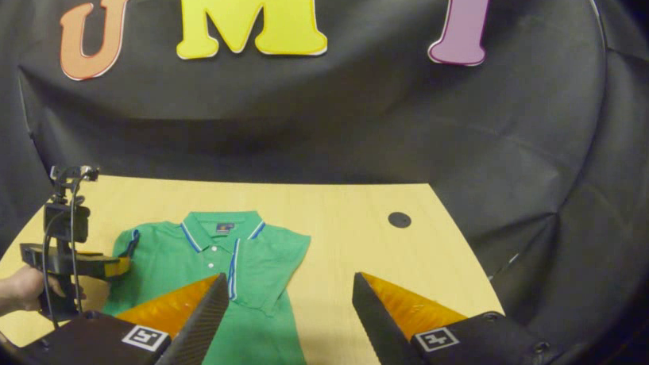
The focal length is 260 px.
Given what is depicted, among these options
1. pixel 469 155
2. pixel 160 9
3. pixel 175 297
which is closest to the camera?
pixel 175 297

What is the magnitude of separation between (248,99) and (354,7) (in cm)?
32.3

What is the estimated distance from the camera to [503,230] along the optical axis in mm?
583

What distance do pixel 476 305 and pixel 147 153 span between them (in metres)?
0.895

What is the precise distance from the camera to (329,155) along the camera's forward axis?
0.620 m

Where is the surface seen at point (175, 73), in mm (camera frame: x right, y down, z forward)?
(-336, -285, 461)

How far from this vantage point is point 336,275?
1.342 feet

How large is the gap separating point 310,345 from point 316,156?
0.471m

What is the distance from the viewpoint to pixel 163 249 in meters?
0.394

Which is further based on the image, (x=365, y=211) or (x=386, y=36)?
(x=365, y=211)

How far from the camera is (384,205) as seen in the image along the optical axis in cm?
58.4

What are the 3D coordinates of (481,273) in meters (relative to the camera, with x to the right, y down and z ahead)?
(0.322, 0.209, 0.409)

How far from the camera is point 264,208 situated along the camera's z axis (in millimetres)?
541

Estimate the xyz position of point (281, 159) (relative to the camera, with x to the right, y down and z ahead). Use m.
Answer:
(-0.107, -0.066, 0.627)

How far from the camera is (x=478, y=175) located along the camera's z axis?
58.9 cm

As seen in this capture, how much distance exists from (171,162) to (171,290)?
447 mm

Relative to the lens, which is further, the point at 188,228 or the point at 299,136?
the point at 299,136

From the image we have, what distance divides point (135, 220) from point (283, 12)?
59.1 cm

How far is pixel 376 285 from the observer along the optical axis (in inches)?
5.17

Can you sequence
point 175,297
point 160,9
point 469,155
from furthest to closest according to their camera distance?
point 469,155 > point 160,9 > point 175,297

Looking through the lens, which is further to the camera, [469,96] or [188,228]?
[469,96]

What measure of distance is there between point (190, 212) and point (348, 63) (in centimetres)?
48.0

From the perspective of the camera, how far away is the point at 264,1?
14.51 inches
